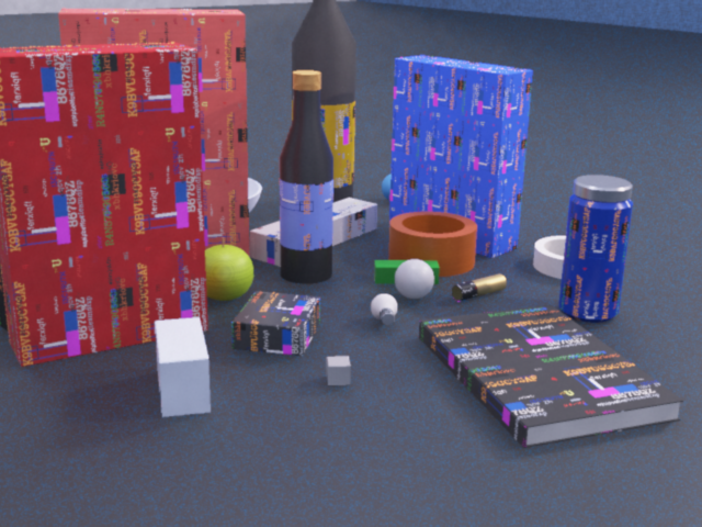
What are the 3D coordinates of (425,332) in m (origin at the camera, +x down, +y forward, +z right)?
(0.066, 0.874, 0.072)

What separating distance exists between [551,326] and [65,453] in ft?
1.505

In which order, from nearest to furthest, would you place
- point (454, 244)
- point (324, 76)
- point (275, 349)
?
point (275, 349), point (454, 244), point (324, 76)

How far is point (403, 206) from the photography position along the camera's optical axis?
3.939 feet

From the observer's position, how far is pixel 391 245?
42.56 inches

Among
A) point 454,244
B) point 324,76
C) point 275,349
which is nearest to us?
point 275,349

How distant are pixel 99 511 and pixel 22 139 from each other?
0.320 metres

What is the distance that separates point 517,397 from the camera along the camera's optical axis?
2.421 feet

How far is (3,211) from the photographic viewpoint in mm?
767

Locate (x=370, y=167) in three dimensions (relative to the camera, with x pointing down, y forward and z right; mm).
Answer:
(-164, 1545, 33)

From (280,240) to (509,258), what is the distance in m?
0.291

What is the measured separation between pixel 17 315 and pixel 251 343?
0.208m

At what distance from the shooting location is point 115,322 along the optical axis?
2.779ft

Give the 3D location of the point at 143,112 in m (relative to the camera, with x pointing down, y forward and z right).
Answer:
(-0.132, 0.799, -0.182)

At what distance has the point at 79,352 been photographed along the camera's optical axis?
0.839 meters

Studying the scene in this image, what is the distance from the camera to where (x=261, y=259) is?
3.574 ft

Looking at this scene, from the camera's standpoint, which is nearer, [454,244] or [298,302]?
[298,302]

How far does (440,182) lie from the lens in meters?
1.146

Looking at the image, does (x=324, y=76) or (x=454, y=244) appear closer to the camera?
(x=454, y=244)

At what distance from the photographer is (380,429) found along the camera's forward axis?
0.723 metres

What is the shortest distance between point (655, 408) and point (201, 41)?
1.951 feet

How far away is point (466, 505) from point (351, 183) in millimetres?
720
